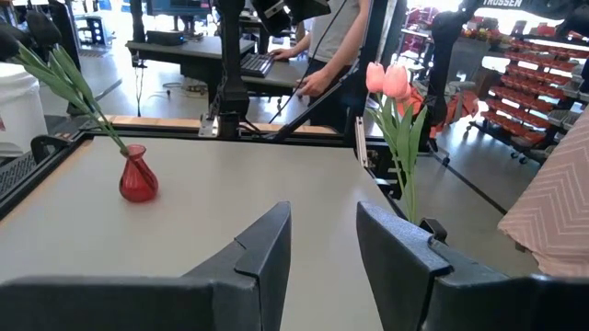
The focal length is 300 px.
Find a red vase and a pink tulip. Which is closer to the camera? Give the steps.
Red vase: at (138, 183), depth ≈ 55.4 cm
Pink tulip: at (375, 72), depth ≈ 44.9 cm
Depths: 44.9 < 55.4
Answer: pink tulip
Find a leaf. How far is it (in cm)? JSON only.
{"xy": [416, 130], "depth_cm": 43.1}
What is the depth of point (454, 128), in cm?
394.3
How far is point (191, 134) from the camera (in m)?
0.834
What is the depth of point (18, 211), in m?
0.505
